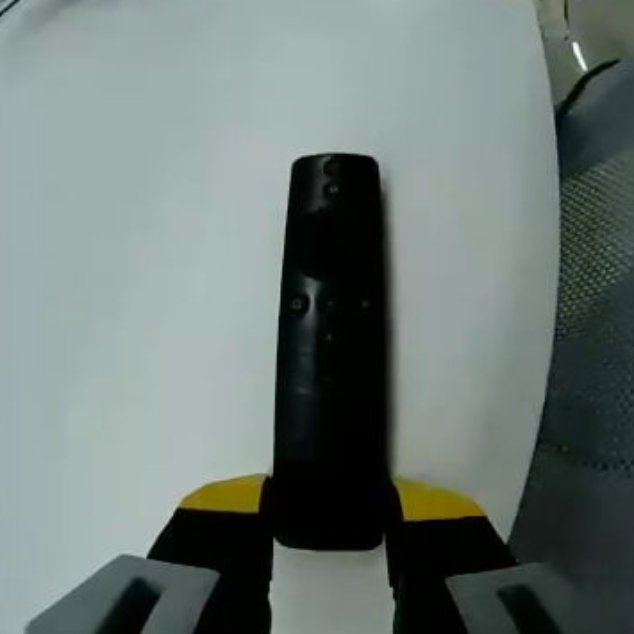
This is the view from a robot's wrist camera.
Question: The long black remote control width?
Answer: 3.6 cm

Question: Distance from camera: which is greater, the white table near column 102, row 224 or the long black remote control?
Answer: the white table

Question: distance from the long black remote control near column 333, row 333 to the white table?
Answer: 13.6 cm

